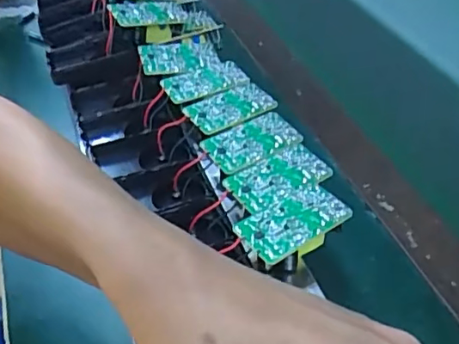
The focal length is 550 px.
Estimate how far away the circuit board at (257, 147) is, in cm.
37.5
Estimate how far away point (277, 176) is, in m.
0.347
